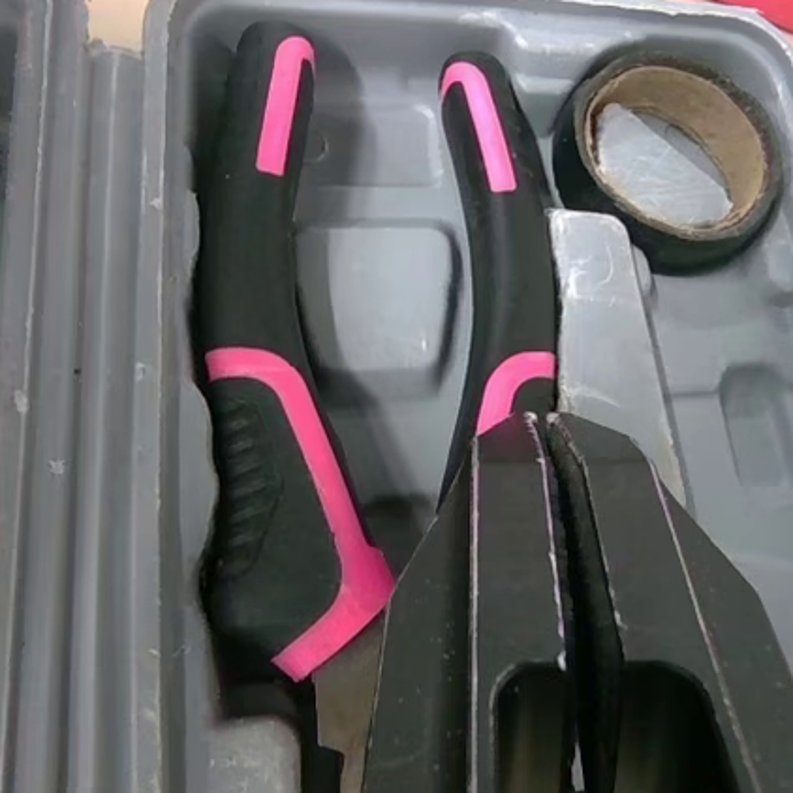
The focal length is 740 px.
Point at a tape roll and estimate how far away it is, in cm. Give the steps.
Location: (654, 85)
Endpoints: (575, 89), (761, 227)
Size in pixels = sqrt((761 - 575)^2 + (227 - 89)^2) = 232 px
Actual size: about 4.0 cm
Distance = focal length * actual size / size in pixels = 740 * 4.0 / 232 = 12.8 cm
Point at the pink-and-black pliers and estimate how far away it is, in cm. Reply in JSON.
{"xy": [295, 579], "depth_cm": 8.5}
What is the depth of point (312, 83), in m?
0.115
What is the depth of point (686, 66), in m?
0.130
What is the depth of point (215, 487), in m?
0.089
